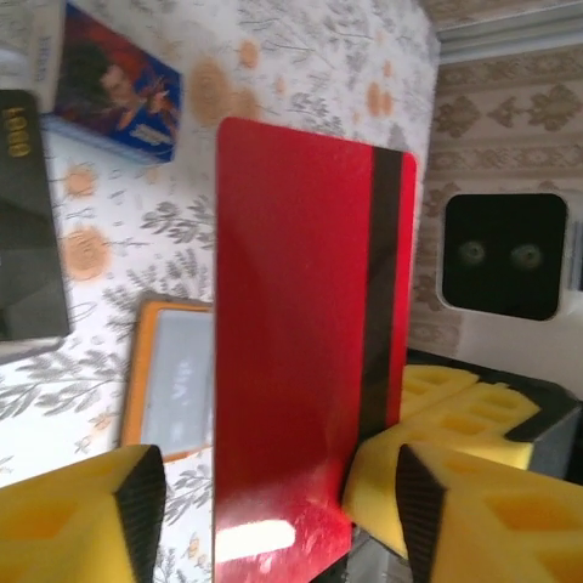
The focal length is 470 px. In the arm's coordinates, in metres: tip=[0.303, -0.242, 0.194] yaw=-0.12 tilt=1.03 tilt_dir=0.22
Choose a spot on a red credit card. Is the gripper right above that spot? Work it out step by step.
Red credit card: at (313, 252)
Where the gripper would land: (280, 465)
Offset right in the picture: about -0.003 m
Offset up in the picture: about 0.043 m
Picture right, in the arm's axes = (cos(yaw), sin(yaw)) = (cos(-0.12), sin(-0.12)) = (0.993, -0.120)
Picture up, in the arm's axes = (-sin(yaw), cos(yaw)) = (0.120, 0.993)
Move = offset right * picture right + offset up * picture up = -0.003 * (0.993, -0.120) + 0.043 * (0.120, 0.993) = (0.002, 0.043) m
New position = tip + move = (0.303, -0.242) + (0.002, 0.043) = (0.305, -0.199) m
Distance to move = sqrt(0.002^2 + 0.043^2) = 0.043 m
Lined up (within 0.02 m)? 0.043 >= 0.02, so no
